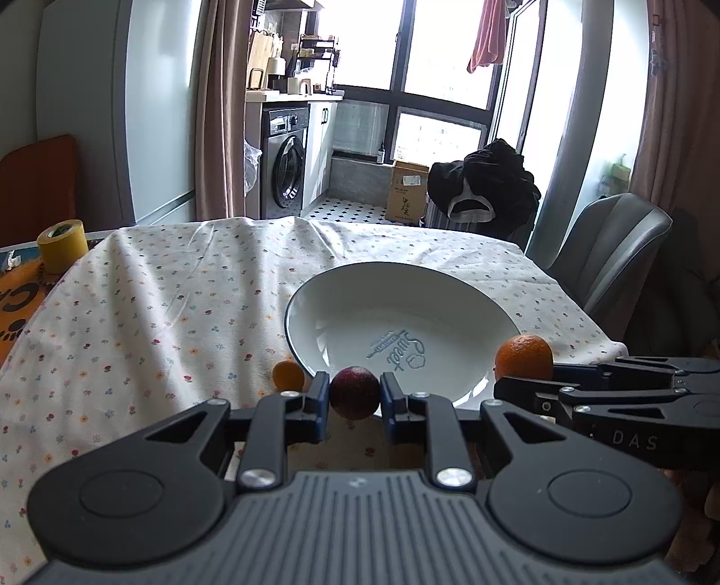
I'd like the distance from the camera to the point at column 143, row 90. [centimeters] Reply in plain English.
Roughly 65.6 cm from the viewpoint.
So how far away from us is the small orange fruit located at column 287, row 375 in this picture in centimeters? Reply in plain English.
That's 24.4 cm.
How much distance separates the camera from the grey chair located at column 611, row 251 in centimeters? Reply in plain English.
It's about 90.2 cm away.
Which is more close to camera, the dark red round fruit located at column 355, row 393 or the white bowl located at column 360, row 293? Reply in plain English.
The dark red round fruit is the nearer one.
